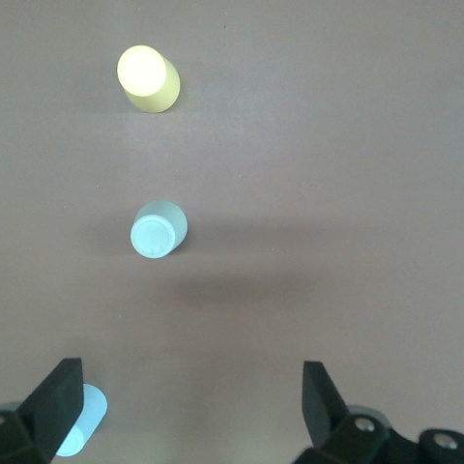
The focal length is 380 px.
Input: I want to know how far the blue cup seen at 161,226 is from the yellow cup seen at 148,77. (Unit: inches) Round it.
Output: 7
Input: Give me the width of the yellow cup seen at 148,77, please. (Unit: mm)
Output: 61
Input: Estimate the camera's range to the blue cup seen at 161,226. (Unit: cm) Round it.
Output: 47
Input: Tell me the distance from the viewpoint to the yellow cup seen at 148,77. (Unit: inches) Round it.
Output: 17
